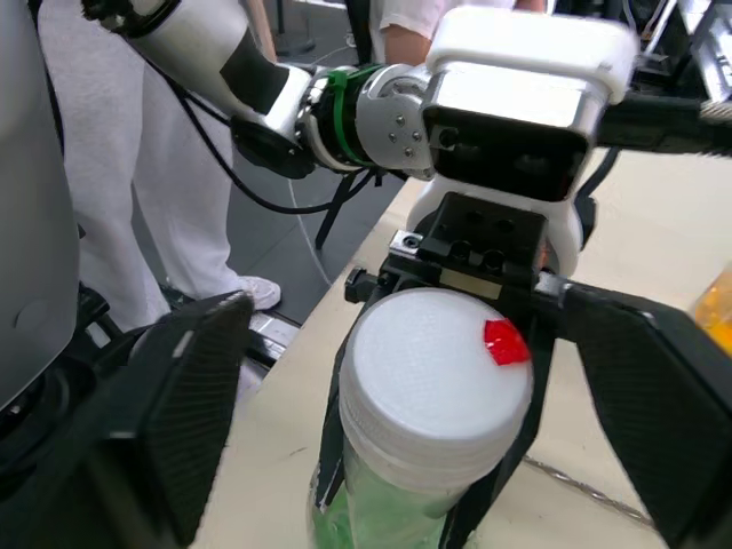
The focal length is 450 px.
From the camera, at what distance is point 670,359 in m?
0.07

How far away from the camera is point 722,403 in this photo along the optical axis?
5.9 centimetres

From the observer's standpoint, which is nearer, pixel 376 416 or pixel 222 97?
pixel 376 416

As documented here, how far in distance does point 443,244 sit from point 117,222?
737mm

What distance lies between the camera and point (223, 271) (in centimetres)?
108.6

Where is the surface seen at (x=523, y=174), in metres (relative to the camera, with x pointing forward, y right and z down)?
(0.122, 0.043, -0.027)

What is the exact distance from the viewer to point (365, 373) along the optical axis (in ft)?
0.28

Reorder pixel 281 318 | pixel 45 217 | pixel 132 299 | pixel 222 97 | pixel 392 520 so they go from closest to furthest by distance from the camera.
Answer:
pixel 392 520 < pixel 45 217 < pixel 222 97 < pixel 132 299 < pixel 281 318

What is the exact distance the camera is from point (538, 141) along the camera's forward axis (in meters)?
0.10

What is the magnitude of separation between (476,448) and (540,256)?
0.07m

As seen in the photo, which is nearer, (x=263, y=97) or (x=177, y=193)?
(x=263, y=97)

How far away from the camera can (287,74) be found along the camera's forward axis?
300 millimetres

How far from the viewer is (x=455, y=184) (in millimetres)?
144

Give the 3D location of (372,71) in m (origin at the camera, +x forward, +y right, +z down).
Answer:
(0.249, 0.004, -0.112)

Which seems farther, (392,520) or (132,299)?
(132,299)

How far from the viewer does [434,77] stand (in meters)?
0.11

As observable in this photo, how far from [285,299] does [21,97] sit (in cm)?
109.1

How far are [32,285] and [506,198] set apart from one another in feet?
0.83

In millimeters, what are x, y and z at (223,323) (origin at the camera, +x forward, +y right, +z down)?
(87, -27, 10)

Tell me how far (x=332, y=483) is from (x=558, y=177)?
100 mm

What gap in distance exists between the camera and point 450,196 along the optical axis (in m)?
0.15

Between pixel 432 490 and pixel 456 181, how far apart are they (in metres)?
0.09

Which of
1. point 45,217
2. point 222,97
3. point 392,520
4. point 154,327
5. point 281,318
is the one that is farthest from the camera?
point 281,318
